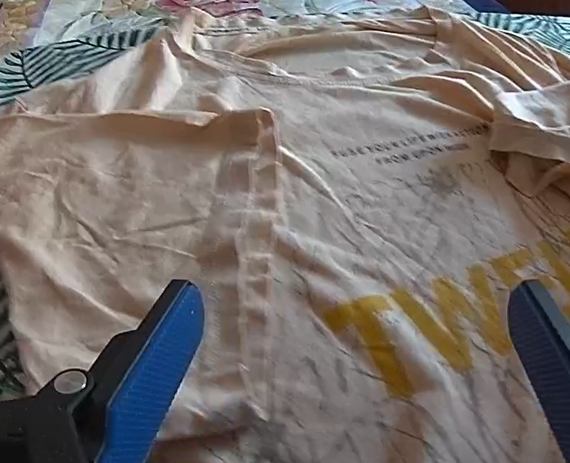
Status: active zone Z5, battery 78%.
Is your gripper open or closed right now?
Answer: It is open.
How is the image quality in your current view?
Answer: The image is somewhat soft and grainy, but the main things in view can still be made out.
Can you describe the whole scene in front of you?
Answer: A wrinkled peach-beige shirt with yellow lettering and smaller dark print is spread out, with part of it folded over on the left. Patterned fabric with dark leaf shapes and some floral colours shows around its edges. Two blue-padded gripper fingers reach in from the bottom corners.
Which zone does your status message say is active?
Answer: Zone Z5.
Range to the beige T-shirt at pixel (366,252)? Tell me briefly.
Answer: It's roughly 211 millimetres from the lens.
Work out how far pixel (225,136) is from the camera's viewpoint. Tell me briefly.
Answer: It's roughly 254 millimetres from the lens.
